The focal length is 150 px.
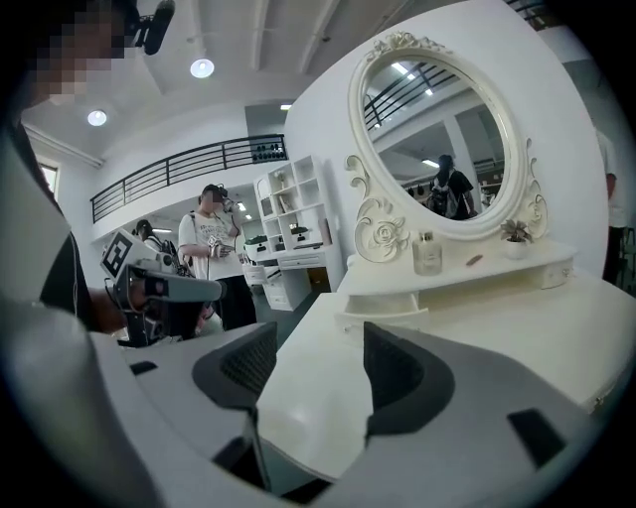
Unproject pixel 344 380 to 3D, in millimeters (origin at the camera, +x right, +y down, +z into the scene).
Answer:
(43, 211, 197)

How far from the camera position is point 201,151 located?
8.685 feet

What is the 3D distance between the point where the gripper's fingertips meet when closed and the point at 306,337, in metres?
0.264

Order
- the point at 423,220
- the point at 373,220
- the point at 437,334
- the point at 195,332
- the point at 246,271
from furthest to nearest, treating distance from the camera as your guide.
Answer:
1. the point at 246,271
2. the point at 373,220
3. the point at 423,220
4. the point at 437,334
5. the point at 195,332

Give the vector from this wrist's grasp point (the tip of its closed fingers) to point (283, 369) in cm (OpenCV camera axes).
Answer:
(-5.9, 17.6, 13.5)

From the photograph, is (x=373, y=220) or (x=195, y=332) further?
(x=373, y=220)

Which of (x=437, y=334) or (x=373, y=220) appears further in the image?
(x=373, y=220)

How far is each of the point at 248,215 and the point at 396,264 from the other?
4.519 metres

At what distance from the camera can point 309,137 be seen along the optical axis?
81.20 inches

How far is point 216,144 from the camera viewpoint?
275.5 centimetres

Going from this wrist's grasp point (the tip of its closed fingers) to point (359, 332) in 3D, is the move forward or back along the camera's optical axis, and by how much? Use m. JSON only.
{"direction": "forward", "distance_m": 0.143}

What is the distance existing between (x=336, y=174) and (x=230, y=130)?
3.452 meters

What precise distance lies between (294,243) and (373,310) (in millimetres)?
1971

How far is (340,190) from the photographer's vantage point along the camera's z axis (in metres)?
1.725

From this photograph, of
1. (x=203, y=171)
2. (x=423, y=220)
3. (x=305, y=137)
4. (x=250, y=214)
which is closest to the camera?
(x=423, y=220)

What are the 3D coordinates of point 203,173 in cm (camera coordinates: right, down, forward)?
(-265.1, -182.4, 272.1)

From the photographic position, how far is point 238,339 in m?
0.060

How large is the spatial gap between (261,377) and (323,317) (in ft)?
1.141

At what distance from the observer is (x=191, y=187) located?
2.600 meters

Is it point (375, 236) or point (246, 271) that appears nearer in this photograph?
point (375, 236)

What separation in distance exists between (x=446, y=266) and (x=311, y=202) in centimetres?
175.7

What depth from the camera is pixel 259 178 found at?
1.918 m

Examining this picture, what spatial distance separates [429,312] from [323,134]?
7.446 ft

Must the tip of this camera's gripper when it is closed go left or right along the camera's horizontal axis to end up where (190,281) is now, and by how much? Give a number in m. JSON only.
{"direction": "left", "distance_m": 0.144}

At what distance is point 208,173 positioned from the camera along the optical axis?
2.720 m

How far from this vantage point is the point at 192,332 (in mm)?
165

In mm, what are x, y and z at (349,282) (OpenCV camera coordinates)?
(79, 76, 362)
